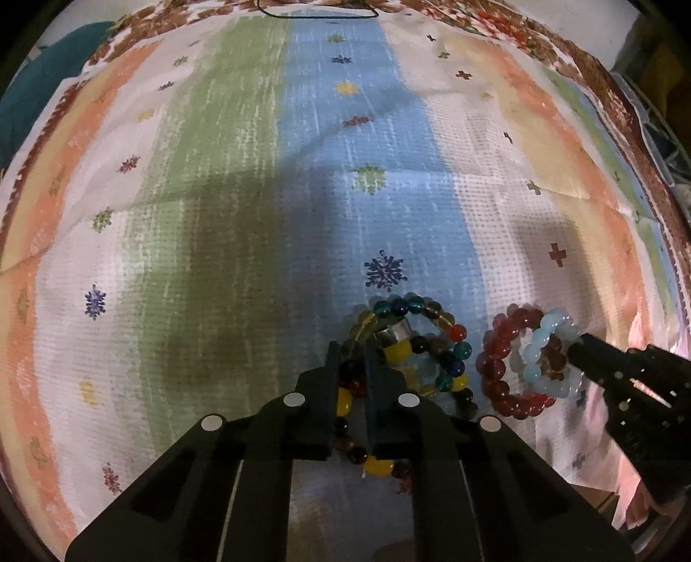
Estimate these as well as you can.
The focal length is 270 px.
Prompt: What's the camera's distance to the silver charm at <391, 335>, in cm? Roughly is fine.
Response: 13 centimeters

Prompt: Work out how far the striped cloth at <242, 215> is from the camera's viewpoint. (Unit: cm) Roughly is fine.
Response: 14 centimeters

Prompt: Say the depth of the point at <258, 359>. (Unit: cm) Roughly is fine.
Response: 12 centimeters

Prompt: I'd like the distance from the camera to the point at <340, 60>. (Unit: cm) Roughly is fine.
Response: 20 centimeters

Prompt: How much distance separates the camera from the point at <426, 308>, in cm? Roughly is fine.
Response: 13 centimeters

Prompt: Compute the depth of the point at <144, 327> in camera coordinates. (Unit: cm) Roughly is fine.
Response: 11 centimeters

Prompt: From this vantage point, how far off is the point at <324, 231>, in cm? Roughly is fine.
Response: 14 centimeters

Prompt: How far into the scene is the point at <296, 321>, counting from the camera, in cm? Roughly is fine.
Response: 13 centimeters

